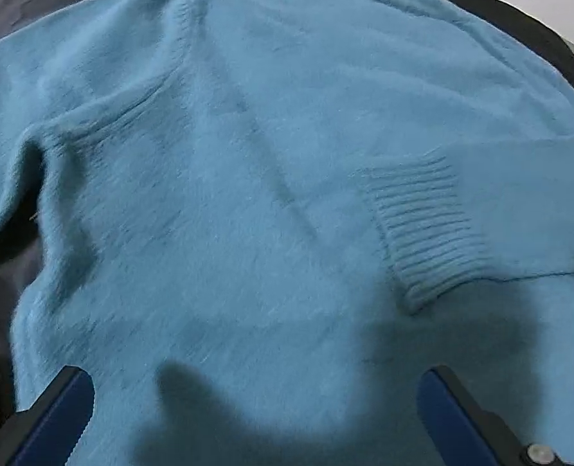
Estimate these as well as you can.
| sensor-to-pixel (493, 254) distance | 8.4 inches. |
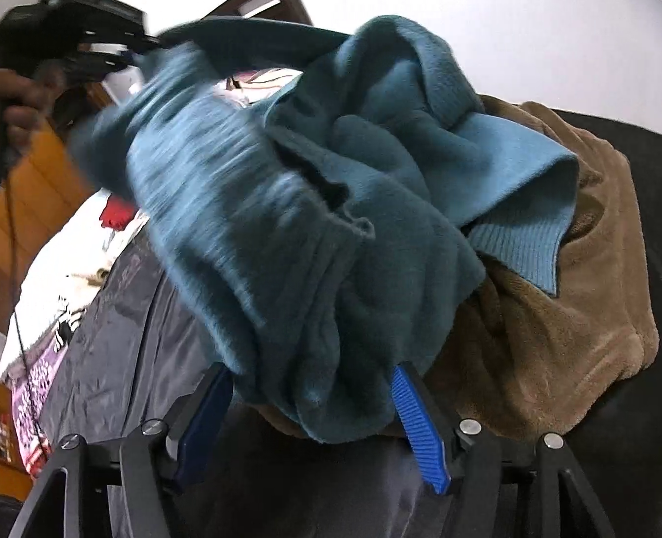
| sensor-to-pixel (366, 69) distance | 9.7 inches. |
